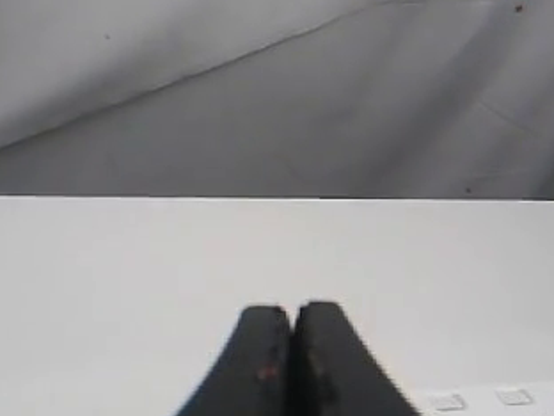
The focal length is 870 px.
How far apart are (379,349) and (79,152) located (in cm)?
41.6

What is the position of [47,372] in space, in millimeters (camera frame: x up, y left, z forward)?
(-92, 130, 501)

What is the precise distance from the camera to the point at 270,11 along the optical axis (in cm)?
86.5

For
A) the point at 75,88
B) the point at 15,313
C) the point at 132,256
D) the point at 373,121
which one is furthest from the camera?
the point at 373,121

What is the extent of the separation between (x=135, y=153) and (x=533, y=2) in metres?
0.473

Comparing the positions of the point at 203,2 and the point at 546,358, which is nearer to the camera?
the point at 546,358

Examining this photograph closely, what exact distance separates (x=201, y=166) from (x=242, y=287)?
1.030ft

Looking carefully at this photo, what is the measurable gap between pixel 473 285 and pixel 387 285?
0.232 feet

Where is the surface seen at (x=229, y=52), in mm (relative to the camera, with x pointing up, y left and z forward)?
(156, 47, 868)

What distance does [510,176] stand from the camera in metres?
1.057

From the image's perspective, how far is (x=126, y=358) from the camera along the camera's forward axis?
0.524m

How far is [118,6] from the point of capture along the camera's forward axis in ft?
2.651

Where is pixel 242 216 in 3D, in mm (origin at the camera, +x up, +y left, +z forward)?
(-7, 29, 729)

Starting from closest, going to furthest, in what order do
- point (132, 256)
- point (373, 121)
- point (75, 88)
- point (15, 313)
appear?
point (15, 313), point (132, 256), point (75, 88), point (373, 121)

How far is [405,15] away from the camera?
0.920m

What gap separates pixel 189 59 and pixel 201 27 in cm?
3.4

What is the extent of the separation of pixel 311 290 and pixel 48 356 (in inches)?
7.71

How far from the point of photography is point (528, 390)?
491 mm

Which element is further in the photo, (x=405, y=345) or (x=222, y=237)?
(x=222, y=237)

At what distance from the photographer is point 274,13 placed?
2.845 ft

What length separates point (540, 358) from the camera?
0.588 metres

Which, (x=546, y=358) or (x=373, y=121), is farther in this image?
(x=373, y=121)

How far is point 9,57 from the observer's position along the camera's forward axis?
793mm
